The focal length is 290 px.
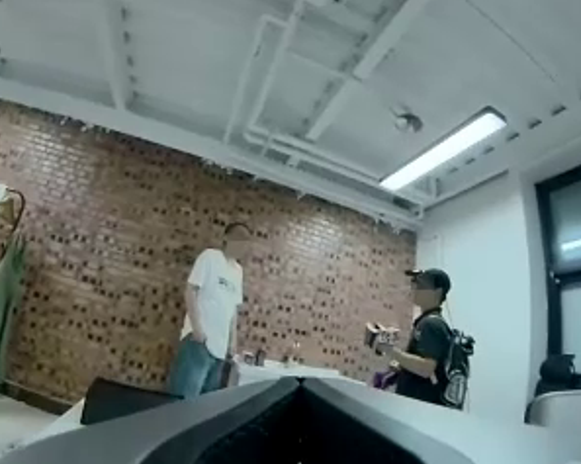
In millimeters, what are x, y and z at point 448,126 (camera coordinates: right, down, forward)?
(1325, -897, 2232)

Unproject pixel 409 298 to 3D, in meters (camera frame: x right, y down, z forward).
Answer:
(1.305, 0.726, 3.045)

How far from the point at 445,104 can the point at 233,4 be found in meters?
1.689

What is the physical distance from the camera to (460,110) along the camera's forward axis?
6.735 feet

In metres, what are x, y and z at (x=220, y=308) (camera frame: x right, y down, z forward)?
(-0.466, 0.502, 1.882)

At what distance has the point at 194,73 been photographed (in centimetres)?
225.8

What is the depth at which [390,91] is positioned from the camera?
2.063 meters

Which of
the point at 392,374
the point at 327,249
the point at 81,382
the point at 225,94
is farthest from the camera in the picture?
the point at 327,249

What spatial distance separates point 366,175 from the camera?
2.764 meters

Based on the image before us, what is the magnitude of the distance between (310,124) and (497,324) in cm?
231.0

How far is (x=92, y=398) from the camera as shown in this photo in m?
0.532

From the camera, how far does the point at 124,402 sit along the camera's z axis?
0.566 m

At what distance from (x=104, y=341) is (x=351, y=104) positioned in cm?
272.4

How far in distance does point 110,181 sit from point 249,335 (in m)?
1.800

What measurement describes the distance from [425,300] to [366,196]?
177.3cm

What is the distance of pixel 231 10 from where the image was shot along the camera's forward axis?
168.3 centimetres

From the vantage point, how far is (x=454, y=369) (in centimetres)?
129.0

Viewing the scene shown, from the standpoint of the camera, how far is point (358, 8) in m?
1.525

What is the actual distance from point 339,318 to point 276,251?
0.866m

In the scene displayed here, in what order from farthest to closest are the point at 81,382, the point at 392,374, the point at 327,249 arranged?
the point at 327,249, the point at 81,382, the point at 392,374

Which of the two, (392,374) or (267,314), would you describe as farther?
(267,314)

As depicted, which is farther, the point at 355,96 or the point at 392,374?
the point at 355,96

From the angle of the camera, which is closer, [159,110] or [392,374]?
[392,374]
